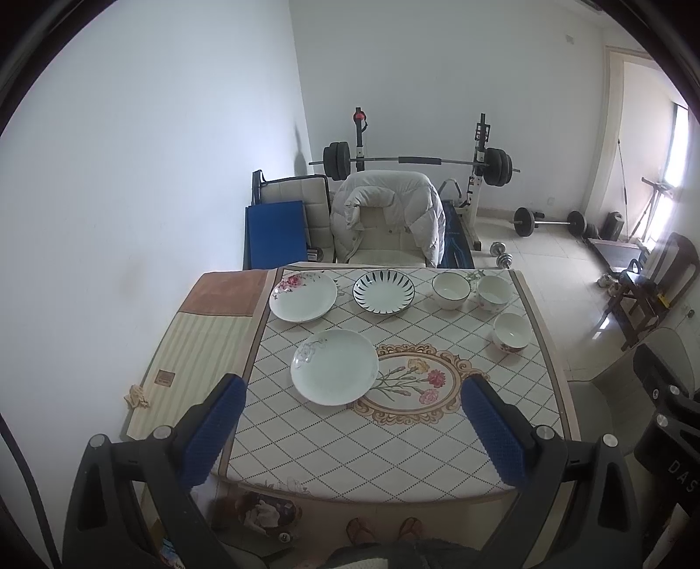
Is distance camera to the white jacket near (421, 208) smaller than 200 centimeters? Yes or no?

yes

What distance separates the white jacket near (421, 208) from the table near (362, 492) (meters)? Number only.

1.178

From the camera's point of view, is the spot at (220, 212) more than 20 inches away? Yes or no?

yes

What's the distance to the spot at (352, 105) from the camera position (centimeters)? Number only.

186.3

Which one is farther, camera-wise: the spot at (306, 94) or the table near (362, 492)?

spot at (306, 94)

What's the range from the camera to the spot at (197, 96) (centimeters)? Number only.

70.3

